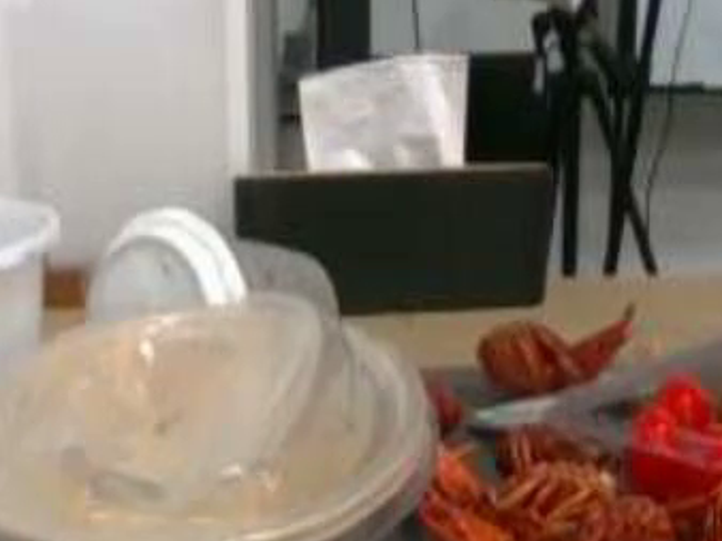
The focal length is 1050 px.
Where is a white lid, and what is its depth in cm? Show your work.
Pixel: (165, 259)
Edge pixels: (94, 269), (232, 251)
Span in pixels = √((232 − 94)² + (269 − 251)²) = 139 px
Real span ≈ 6.6 cm
Distance = focal length × real span / span in pixels = 1050 × 6.6 / 139 = 49.9 cm
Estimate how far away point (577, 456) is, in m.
0.42
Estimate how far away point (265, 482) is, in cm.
25.8
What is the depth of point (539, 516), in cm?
37.8
